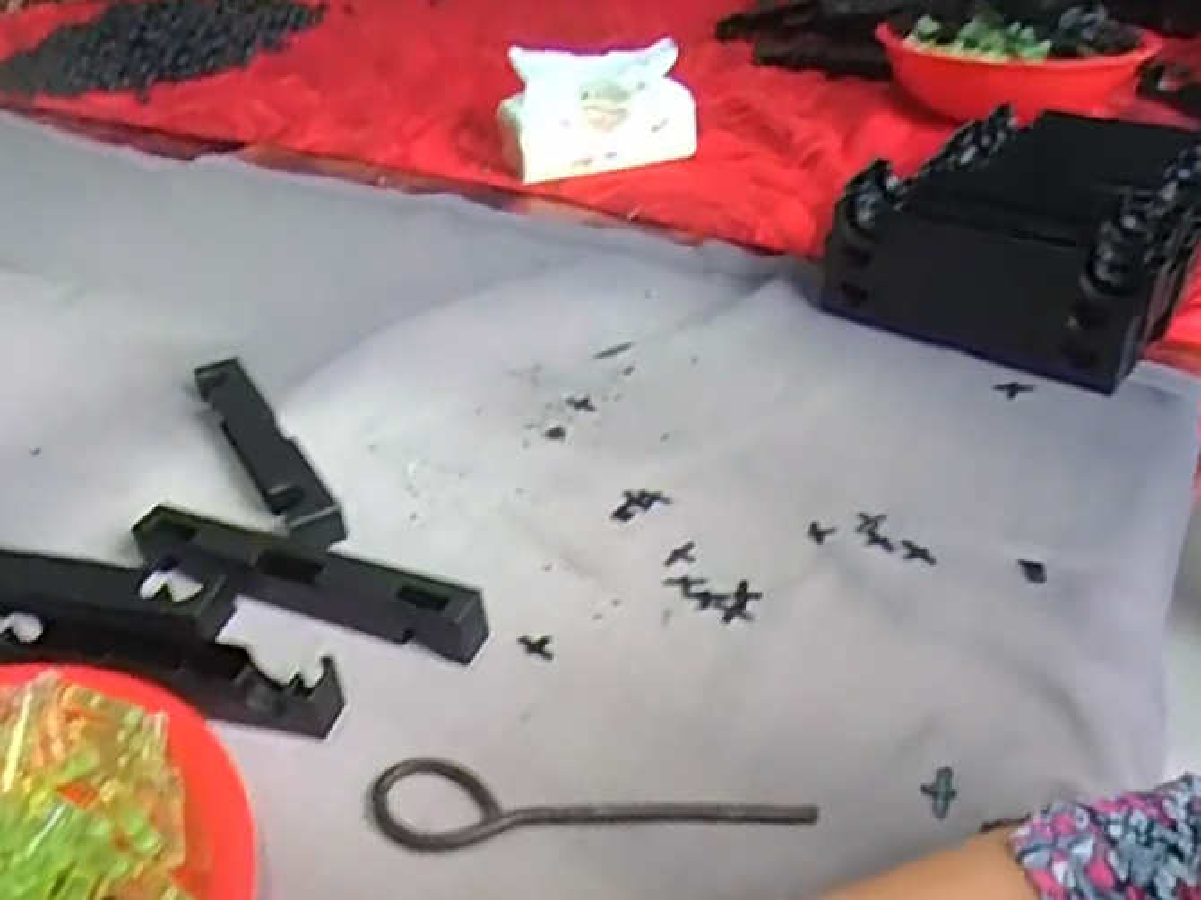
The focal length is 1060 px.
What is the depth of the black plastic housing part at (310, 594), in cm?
52.1
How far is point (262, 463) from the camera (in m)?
0.609
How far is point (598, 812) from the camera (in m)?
0.420
